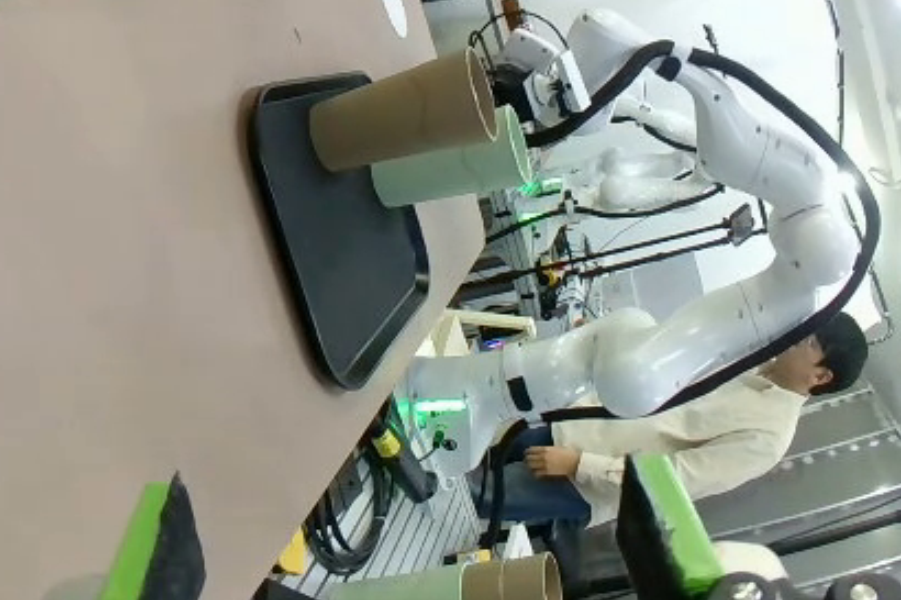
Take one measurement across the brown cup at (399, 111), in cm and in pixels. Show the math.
Real size: about 6.9 cm
Edges: (393, 76), (408, 154)
Size in the image = sqrt((408 - 393)^2 + (154 - 76)^2) = 79 px
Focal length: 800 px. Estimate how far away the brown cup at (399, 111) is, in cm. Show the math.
Distance = focal length * real size / size in the image = 800 * 6.9 / 79 = 69.9 cm
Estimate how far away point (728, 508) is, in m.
3.997
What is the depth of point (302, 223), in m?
0.654
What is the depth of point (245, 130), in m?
0.600
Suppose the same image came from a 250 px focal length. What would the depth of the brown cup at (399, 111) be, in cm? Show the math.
Distance = focal length * real size / size in the image = 250 * 6.9 / 79 = 21.8 cm
